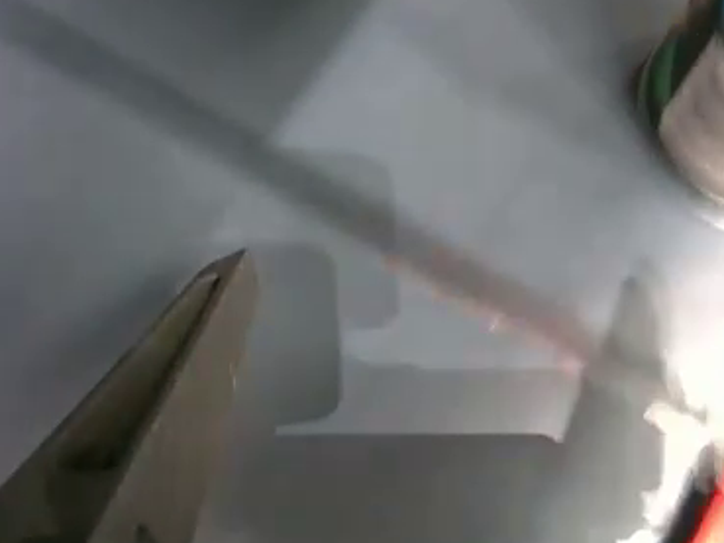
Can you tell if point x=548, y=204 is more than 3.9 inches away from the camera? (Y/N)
Y

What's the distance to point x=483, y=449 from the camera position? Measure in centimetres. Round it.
15 centimetres.

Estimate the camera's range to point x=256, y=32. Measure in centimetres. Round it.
Looks like 19 centimetres.

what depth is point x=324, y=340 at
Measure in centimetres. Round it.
Maybe 16 centimetres.

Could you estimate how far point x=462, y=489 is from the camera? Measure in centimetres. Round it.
15 centimetres.

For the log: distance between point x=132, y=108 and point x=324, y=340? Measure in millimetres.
85 millimetres or so.

